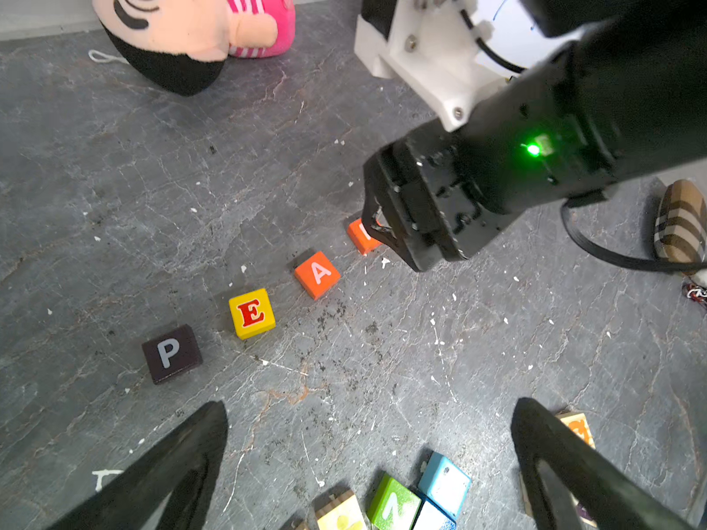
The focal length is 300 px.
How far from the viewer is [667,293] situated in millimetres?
366

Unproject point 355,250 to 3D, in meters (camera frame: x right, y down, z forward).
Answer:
(0.002, -0.015, 0.297)

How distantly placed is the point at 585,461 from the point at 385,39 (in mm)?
176

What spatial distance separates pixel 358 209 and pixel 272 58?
0.693ft

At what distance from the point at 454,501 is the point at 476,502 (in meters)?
0.03

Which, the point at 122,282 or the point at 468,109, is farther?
the point at 122,282

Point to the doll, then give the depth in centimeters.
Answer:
[195,36], 26.1 centimeters

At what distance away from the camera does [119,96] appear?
11.76 inches

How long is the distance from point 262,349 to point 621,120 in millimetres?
252

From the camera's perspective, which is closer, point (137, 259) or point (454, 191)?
point (454, 191)

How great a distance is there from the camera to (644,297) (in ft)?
1.17

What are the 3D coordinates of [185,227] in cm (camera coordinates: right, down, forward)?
(-14.8, -3.2, 27.0)

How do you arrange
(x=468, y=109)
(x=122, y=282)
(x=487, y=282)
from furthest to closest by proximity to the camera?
(x=487, y=282)
(x=122, y=282)
(x=468, y=109)

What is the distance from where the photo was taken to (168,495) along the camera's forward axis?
0.08 metres

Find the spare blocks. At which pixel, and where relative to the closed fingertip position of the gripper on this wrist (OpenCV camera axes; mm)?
(396,505), offset (26, 117, 124)

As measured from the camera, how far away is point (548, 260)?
0.34m

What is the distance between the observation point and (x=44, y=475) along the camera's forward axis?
0.666 feet

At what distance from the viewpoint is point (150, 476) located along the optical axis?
0.228ft

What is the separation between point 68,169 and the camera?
10.48 inches
